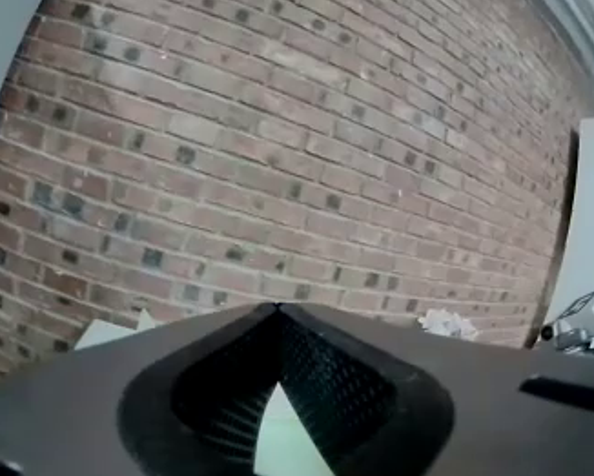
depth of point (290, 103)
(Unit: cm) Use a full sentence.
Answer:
In camera coordinates, point (290, 103) has a depth of 57.7 cm.
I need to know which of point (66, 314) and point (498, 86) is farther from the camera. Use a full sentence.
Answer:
When point (66, 314) and point (498, 86) are compared by camera distance, the farther is point (498, 86).
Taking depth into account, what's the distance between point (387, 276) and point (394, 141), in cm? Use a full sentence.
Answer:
The distance separating point (387, 276) and point (394, 141) is roughly 37.8 cm.
